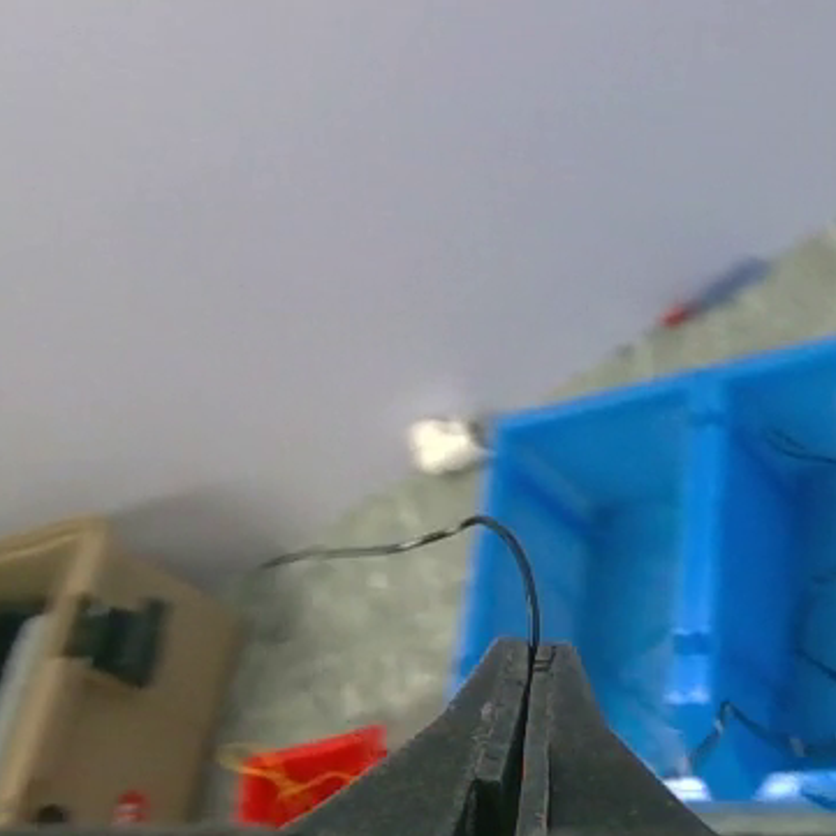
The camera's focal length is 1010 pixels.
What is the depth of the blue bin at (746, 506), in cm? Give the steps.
True size ≈ 24.6 cm
Opposite edges: (725, 366), (831, 807)
Apparent size = √((831 − 725)² + (807 − 366)²) = 454 px
Distance = focal length × true size / apparent size = 1010 × 24.6 / 454 = 54.7 cm
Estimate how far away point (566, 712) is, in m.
0.108
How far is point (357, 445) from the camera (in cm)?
83.4
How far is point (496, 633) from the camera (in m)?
0.607
